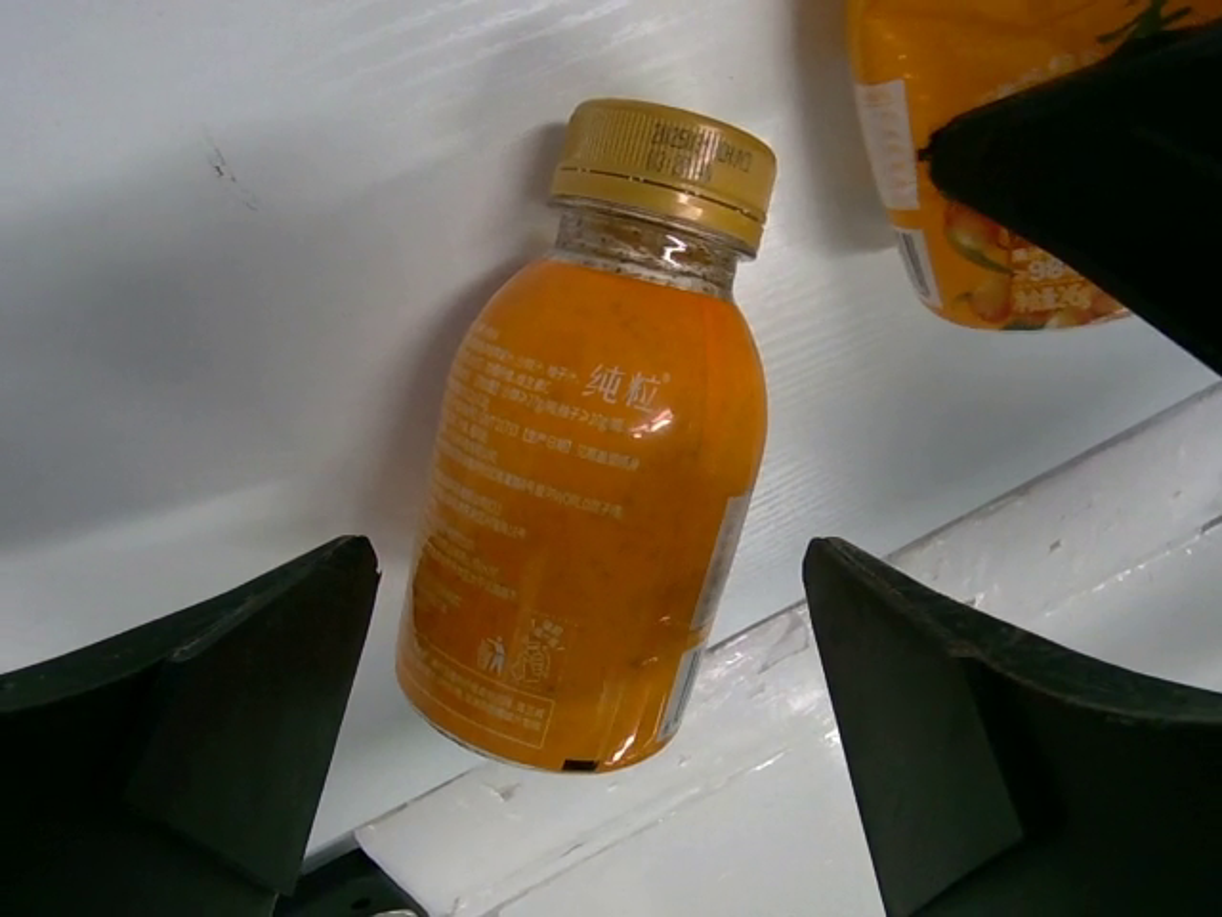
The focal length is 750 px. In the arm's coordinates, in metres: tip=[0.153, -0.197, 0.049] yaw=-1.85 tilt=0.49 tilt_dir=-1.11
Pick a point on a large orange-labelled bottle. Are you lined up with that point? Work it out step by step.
Large orange-labelled bottle: at (600, 438)
Spot straight below the gripper: (587, 550)
Error right in the picture ≈ -0.001 m
Error up in the picture ≈ 0.032 m
Picture right, in the arm's axes = (cos(yaw), sin(yaw)) = (cos(-1.85), sin(-1.85)) = (-0.276, -0.961)
Picture up, in the arm's axes = (-sin(yaw), cos(yaw)) = (0.961, -0.276)
Move = error right * picture right + error up * picture up = -0.001 * (-0.276, -0.961) + 0.032 * (0.961, -0.276) = (0.031, -0.008) m
Target = tip + move = (0.153, -0.197) + (0.031, -0.008) = (0.184, -0.205) m
Length of the move = sqrt(0.031^2 + (-0.008)^2) = 0.032 m
Lined up (within 0.02 m)? 0.032 >= 0.02, so no
